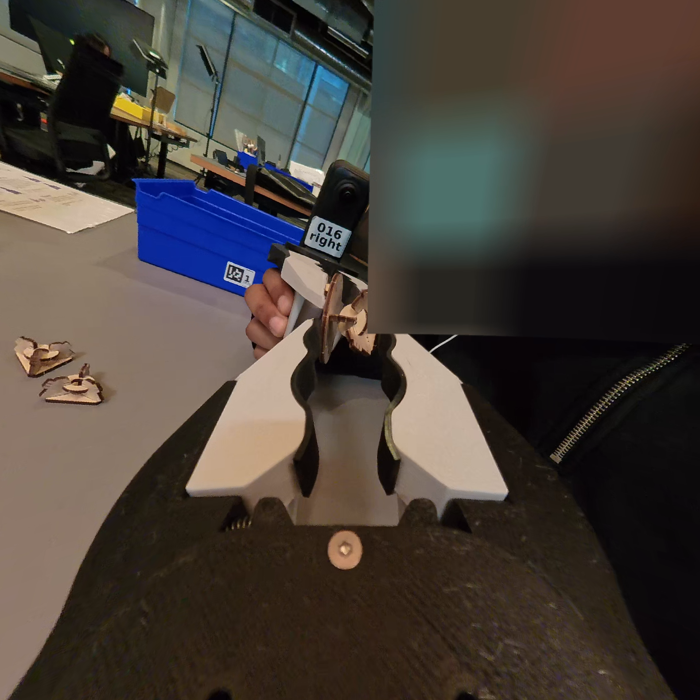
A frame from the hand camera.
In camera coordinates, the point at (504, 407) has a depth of 25.9 cm.
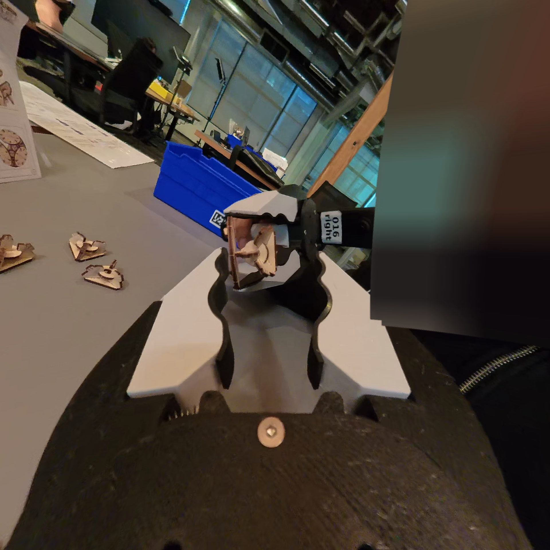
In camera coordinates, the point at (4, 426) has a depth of 11.6 cm.
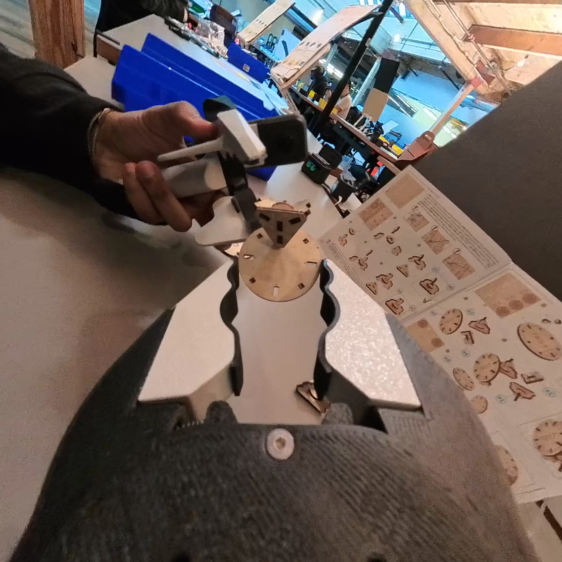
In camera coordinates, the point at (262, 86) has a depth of 148.4 cm.
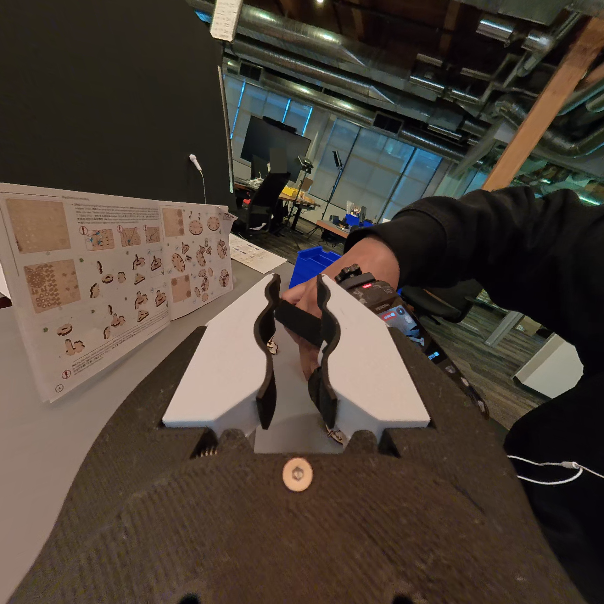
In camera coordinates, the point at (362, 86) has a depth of 429.0 cm.
